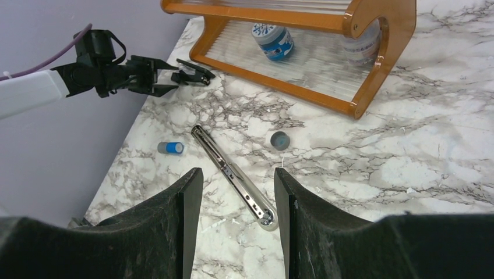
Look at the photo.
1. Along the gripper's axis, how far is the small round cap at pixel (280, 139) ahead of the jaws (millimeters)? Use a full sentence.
Moving straight along its axis, the tool tip reaches the level of the small round cap at pixel (280, 139) after 219 millimeters.
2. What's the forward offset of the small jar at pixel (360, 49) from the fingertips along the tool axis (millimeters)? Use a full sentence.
Measured along the approach axis, the fingertips are short of the small jar at pixel (360, 49) by 275 millimeters.
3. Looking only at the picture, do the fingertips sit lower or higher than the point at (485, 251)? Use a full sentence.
The fingertips are higher in the picture.
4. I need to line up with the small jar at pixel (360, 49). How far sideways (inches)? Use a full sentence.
The arm's lateral step to align the jaws with the small jar at pixel (360, 49) is 7.0 inches right.
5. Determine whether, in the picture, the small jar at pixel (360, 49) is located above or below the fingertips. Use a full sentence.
The small jar at pixel (360, 49) appears above the fingertips in the picture.
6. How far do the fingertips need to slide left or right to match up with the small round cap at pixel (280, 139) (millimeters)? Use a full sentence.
The TCP must translate sideways to align with the small round cap at pixel (280, 139), by 64 millimeters right.
